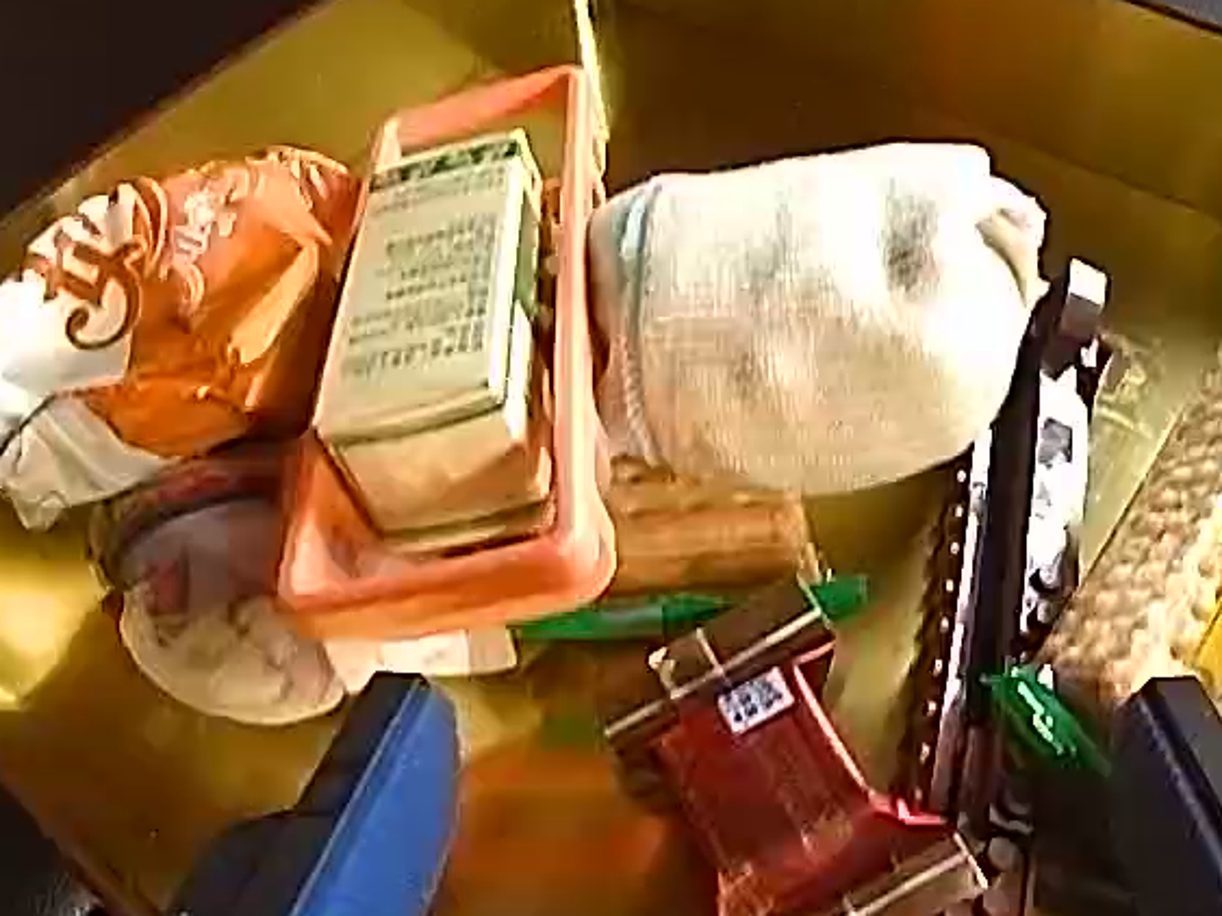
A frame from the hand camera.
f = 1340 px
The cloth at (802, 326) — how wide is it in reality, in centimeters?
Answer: roughly 6.7 cm
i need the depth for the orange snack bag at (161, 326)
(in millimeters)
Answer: roughly 210 mm
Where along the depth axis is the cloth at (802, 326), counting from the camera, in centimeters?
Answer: roughly 19.9 cm
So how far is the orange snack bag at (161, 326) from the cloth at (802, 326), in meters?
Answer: roughly 0.109 m
